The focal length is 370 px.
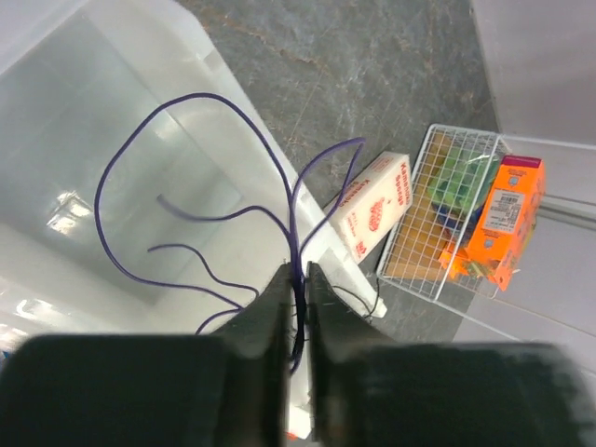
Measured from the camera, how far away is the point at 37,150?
0.576 feet

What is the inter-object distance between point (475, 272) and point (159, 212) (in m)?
0.507

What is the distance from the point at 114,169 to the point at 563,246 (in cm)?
94.3

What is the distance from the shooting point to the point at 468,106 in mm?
503

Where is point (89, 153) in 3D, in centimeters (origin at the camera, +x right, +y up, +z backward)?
(-11.3, 3.8, -19.2)

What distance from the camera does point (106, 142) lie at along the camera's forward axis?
196mm

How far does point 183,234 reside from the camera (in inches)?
9.72

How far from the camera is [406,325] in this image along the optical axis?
59.8 cm

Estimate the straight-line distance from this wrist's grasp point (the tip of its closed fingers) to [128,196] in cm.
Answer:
12.5

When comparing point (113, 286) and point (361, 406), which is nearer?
point (361, 406)

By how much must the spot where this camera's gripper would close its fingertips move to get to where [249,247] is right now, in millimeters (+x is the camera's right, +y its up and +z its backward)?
(-34, 4, -96)

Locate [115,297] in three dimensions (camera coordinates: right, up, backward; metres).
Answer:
(-0.115, -0.045, -0.221)

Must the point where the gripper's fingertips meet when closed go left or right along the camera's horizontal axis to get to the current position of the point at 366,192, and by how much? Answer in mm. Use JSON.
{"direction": "right", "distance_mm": 61}

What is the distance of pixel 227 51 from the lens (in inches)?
9.06

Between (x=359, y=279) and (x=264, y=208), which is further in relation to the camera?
(x=359, y=279)

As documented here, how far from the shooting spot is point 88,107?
185mm

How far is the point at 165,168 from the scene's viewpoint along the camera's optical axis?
8.82 inches

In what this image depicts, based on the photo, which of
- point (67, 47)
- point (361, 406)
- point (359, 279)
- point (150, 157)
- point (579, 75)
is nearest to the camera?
point (361, 406)

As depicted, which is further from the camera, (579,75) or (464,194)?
(579,75)

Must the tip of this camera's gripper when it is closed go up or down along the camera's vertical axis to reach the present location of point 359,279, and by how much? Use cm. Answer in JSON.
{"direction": "down", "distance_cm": 2.3}

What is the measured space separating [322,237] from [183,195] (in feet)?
0.310

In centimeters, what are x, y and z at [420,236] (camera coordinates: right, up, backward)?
(15.8, -1.6, -49.3)

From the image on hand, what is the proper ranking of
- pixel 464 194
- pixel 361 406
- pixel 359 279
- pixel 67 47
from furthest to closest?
pixel 464 194 → pixel 359 279 → pixel 67 47 → pixel 361 406

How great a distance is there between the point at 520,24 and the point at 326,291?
1.641 feet

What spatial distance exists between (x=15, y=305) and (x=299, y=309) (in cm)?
9.9

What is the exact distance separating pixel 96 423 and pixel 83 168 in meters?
0.197

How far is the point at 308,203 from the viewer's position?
0.211 meters
